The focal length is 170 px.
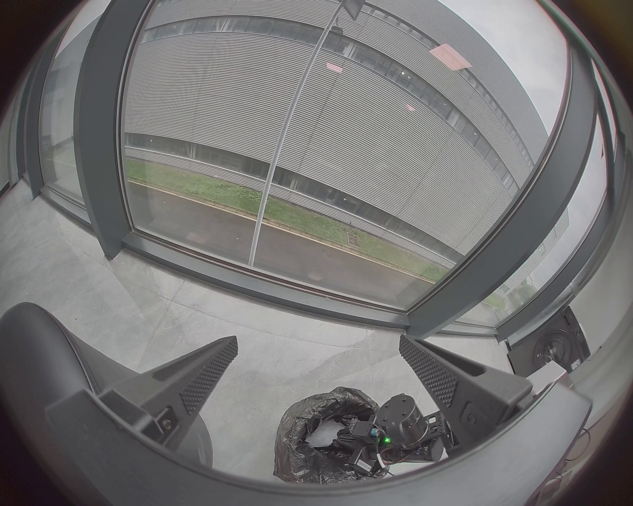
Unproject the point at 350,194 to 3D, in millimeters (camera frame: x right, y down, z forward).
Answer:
(94, -164, 450)

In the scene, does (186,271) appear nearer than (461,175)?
No

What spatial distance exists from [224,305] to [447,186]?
815 millimetres

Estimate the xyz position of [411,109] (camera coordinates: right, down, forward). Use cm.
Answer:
(22.5, -34.4, 29.5)

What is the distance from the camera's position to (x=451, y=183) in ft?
1.313

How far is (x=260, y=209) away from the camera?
481 mm

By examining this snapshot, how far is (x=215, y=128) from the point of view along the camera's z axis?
33.1 centimetres

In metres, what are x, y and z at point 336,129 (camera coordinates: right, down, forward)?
(0.047, -0.293, 0.344)

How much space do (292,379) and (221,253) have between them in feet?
1.638

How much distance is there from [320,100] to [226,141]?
25.0 centimetres

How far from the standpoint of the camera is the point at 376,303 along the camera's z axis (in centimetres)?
76.0

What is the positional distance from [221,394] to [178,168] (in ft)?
2.161

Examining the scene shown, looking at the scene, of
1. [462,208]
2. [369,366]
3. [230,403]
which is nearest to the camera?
[230,403]

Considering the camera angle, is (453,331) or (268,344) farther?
(453,331)

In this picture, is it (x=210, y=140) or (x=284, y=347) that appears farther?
(x=284, y=347)

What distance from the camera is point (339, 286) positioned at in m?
0.688

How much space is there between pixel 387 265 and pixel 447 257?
263mm

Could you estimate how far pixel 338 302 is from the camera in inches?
27.67

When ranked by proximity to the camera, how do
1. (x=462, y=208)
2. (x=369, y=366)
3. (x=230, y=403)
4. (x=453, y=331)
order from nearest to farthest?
1. (x=230, y=403)
2. (x=462, y=208)
3. (x=369, y=366)
4. (x=453, y=331)

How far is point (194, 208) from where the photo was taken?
472mm

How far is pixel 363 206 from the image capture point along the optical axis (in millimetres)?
470

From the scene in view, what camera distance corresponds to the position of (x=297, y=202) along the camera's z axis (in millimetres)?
468

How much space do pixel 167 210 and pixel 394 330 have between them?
3.571 feet
